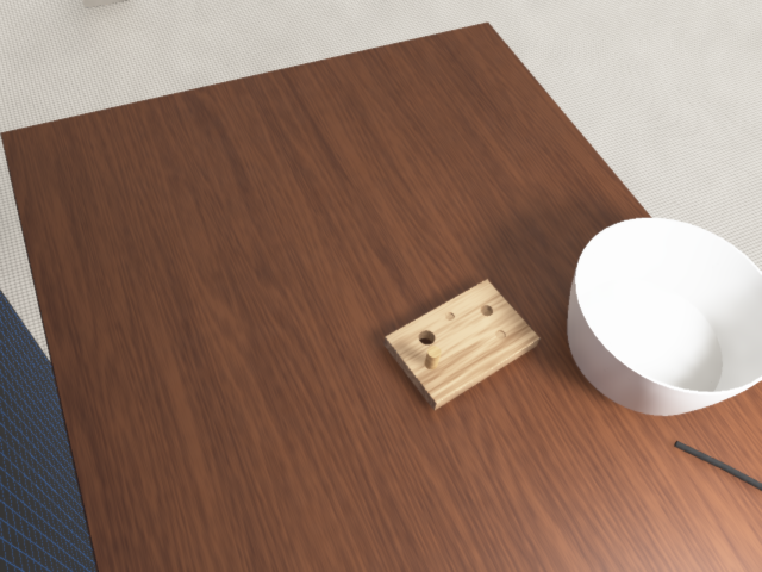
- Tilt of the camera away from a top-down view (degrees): 34°
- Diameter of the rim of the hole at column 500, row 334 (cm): 1.1 cm
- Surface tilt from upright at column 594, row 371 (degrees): 14°
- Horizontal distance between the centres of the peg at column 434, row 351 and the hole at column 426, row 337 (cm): 3.1 cm
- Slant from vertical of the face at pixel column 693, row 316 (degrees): 89°
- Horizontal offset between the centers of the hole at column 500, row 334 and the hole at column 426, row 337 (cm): 8.0 cm
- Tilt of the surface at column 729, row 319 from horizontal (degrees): 76°
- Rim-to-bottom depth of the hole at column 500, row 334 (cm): 0.3 cm
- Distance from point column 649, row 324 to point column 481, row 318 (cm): 19.5 cm
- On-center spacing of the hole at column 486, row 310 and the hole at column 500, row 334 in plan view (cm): 3.2 cm
